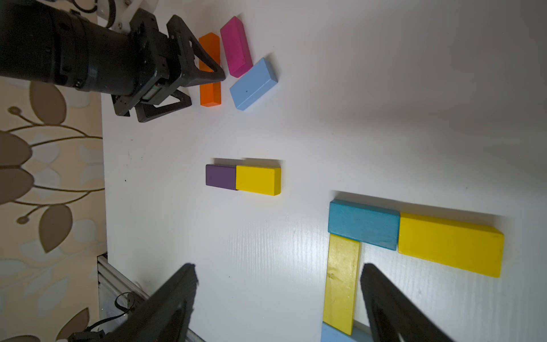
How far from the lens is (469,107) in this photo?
0.144 metres

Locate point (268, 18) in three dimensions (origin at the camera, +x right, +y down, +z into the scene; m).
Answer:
(-0.009, -0.165, 0.225)

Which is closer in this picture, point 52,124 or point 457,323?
point 457,323

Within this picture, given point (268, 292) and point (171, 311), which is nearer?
point (171, 311)

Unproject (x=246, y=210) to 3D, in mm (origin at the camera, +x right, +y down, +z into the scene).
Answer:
(-38, 51, 256)

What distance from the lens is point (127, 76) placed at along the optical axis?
0.198 metres

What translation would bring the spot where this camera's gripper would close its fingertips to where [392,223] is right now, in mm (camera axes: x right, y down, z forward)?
(97, -8, 66)

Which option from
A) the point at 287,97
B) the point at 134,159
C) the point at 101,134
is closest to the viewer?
the point at 287,97

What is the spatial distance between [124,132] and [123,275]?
33.3cm

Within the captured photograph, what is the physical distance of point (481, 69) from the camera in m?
0.140

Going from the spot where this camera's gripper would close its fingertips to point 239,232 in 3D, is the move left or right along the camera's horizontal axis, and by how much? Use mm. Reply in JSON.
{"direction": "left", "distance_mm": 51}

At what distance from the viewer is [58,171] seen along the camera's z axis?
0.486 m

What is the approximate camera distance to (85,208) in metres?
0.538

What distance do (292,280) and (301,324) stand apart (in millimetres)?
48

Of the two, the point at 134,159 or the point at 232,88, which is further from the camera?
the point at 134,159

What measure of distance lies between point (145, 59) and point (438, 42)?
26.7 cm

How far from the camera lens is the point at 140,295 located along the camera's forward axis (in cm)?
43.1

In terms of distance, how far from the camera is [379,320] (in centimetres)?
8.4

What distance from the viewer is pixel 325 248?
204 millimetres

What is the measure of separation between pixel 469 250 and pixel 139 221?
508 mm

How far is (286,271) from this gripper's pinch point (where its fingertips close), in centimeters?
15.0

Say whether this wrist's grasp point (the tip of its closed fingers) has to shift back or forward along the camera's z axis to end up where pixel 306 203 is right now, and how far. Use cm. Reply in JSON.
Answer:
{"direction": "forward", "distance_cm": 11.8}

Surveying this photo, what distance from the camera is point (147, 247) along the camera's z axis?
15.49 inches

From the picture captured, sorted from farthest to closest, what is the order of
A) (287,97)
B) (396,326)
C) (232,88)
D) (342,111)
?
(232,88) > (287,97) > (342,111) > (396,326)

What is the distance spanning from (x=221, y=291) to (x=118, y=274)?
0.391 m

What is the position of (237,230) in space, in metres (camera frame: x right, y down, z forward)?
(-0.053, 0.080, 0.265)

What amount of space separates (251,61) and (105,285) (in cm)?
69.6
